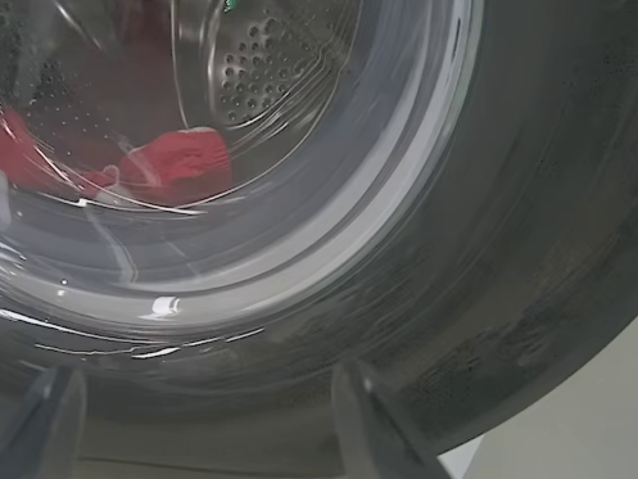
Which one's further back, the surface at x=27, y=271 or the surface at x=144, y=130?
A. the surface at x=144, y=130
B. the surface at x=27, y=271
A
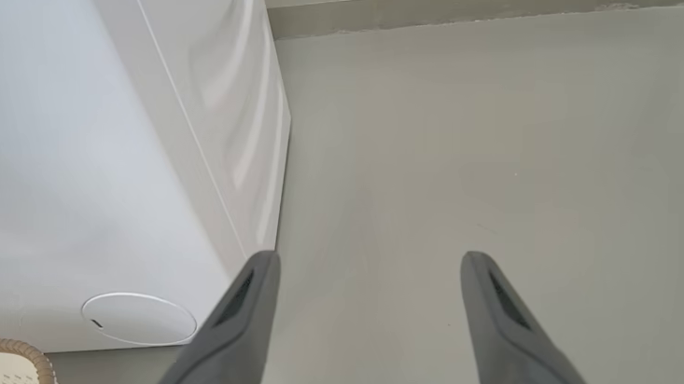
Which one's further back, the surface at x=426, y=194 or the surface at x=343, y=44?
A. the surface at x=343, y=44
B. the surface at x=426, y=194
A
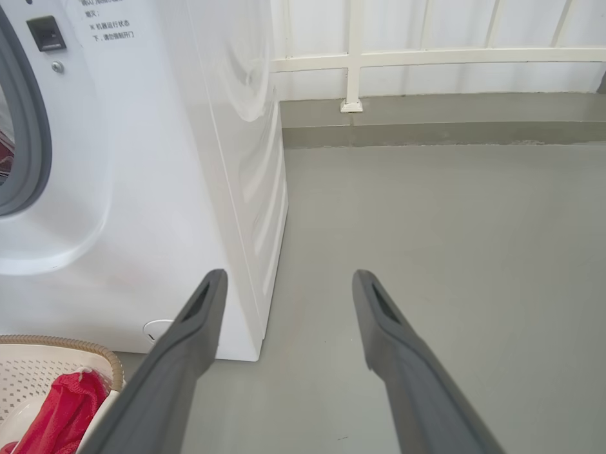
Which one's further back, the surface at x=206, y=111 or the surface at x=568, y=76?
A. the surface at x=568, y=76
B. the surface at x=206, y=111
A
